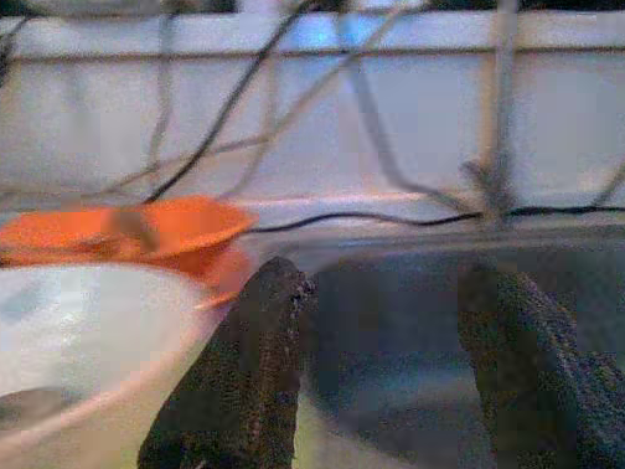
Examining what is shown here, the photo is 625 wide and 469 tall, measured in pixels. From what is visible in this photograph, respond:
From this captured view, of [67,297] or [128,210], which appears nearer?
[67,297]

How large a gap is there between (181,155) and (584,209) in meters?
0.476

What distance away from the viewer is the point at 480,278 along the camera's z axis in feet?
0.305

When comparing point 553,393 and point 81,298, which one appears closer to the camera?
point 553,393

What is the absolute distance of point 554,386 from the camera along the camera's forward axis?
0.206 feet

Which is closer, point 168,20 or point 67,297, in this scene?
point 67,297

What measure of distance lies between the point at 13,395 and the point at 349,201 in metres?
0.422

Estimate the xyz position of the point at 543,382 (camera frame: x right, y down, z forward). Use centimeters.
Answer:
(3.1, 2.0, 6.4)

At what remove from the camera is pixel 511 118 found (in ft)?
1.889

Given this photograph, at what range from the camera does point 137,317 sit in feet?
0.688

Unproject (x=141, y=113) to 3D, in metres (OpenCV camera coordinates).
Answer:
(-0.181, -0.128, 0.549)

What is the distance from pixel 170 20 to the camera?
51.5 cm

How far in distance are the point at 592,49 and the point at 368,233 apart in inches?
12.93

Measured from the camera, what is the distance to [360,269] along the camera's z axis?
1.620 ft

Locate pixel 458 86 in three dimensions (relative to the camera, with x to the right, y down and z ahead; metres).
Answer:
(0.164, -0.165, 0.556)

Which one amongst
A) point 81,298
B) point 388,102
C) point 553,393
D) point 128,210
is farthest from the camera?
point 388,102

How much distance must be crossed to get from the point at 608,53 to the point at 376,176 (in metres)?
0.300

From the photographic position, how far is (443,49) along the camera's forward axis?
20.95 inches

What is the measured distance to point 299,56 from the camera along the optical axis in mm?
531

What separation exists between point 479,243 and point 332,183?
0.589ft

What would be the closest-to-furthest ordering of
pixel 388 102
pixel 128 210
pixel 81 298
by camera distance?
pixel 81 298 < pixel 128 210 < pixel 388 102

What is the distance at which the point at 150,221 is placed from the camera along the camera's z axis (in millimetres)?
454

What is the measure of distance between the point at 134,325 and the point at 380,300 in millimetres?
331
